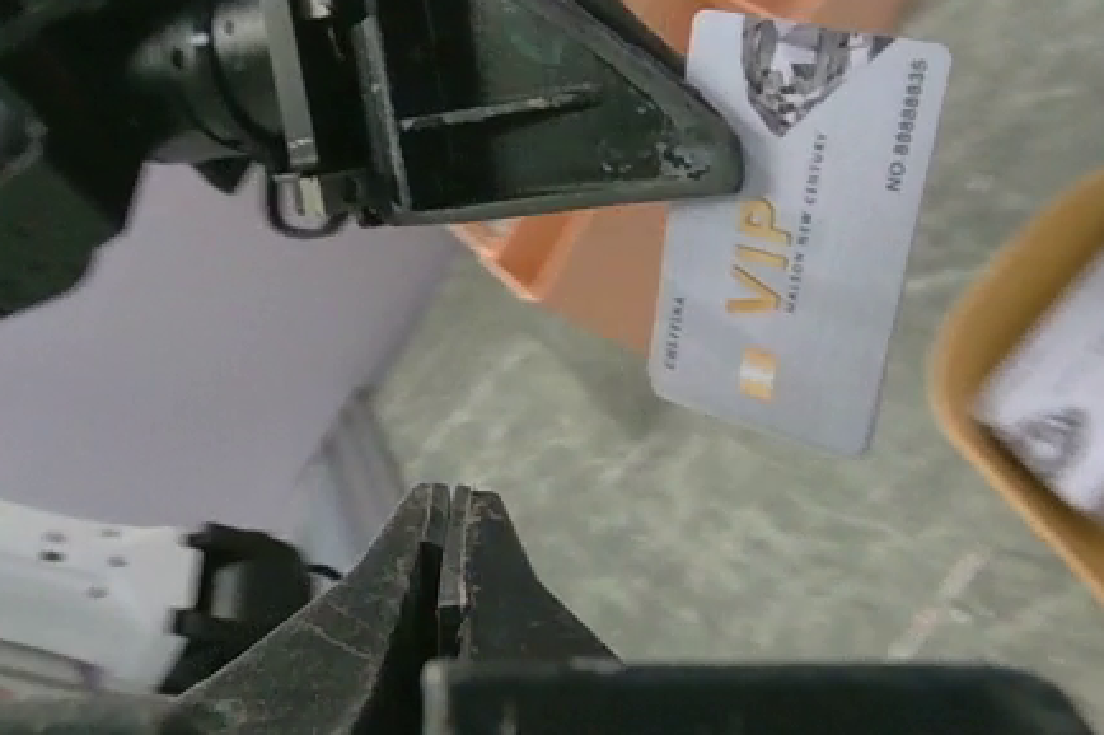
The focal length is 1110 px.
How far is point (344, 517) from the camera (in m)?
0.797
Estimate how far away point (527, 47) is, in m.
0.245
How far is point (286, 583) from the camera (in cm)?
57.0
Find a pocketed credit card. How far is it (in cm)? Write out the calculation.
Pixel: (784, 253)
Endpoints: (758, 429), (825, 28)
Size in the image = √((825 − 758)² + (429 − 28)²) = 407 px
Physical size ≈ 8.6 cm
Distance from the camera = focal length × physical size / size in the image = 1110 × 8.6 / 407 = 23.5 cm
